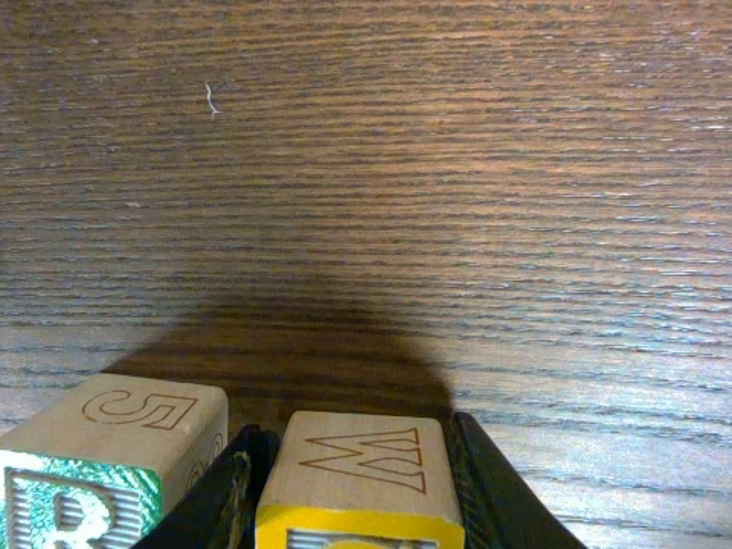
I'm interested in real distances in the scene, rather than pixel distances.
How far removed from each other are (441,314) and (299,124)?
45 mm

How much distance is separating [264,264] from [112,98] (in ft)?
0.143

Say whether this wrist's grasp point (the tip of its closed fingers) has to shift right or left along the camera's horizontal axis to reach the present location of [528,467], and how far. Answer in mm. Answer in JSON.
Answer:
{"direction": "right", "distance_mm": 38}

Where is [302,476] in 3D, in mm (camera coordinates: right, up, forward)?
(-10, -32, 78)

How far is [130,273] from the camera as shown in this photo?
10.0cm

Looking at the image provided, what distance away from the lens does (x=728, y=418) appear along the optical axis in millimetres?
97

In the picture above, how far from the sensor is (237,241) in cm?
9.7

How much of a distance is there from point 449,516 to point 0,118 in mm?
111

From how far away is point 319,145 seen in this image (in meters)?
0.093

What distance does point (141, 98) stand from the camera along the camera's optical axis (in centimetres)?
9.3

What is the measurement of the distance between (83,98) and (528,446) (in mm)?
112

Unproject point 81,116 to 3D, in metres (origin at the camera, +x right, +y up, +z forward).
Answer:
(-0.056, 0.031, 0.095)

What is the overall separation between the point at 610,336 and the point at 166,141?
0.093 meters

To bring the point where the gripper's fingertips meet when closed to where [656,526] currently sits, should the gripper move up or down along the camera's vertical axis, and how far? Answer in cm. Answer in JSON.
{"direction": "down", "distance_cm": 1.7}

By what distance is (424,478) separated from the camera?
0.079 m

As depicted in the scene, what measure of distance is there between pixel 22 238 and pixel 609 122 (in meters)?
0.117

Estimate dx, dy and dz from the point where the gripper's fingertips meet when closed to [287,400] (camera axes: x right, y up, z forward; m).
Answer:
(-0.011, 0.008, 0.007)

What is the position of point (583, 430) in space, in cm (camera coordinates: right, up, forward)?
(4.3, -3.1, 9.9)

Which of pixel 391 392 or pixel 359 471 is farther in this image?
pixel 391 392

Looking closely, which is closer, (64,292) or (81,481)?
(81,481)

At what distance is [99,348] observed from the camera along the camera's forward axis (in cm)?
10.3

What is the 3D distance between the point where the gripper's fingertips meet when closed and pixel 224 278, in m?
0.041

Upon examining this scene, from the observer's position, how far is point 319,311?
9.8 centimetres

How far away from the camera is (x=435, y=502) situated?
7.4cm
